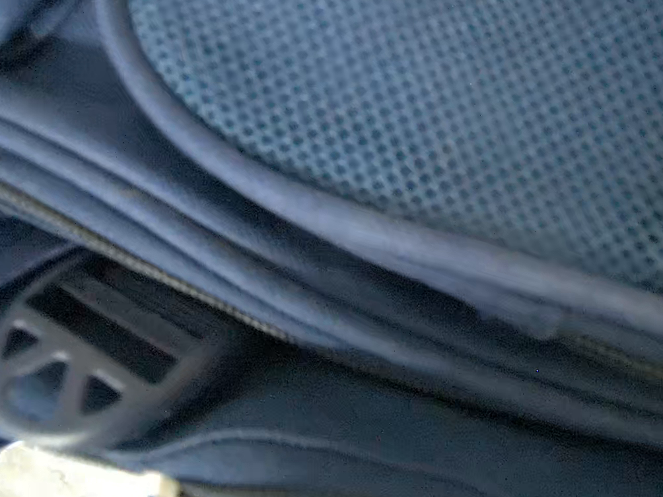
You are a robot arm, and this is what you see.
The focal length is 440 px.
Question: what depth is the surface at (136, 33) at
(in meters) Number only.
Answer: 0.068

Question: what depth is the surface at (16, 162) at
(in meters) Number only.
Answer: 0.073

Question: what depth is the surface at (277, 72) at
(in meters) Number only.
Answer: 0.061

Question: what depth is the surface at (201, 82) at
(in meters) Number only.
Answer: 0.064

Question: what depth is the surface at (44, 120) at
(in meters) Number only.
Answer: 0.072

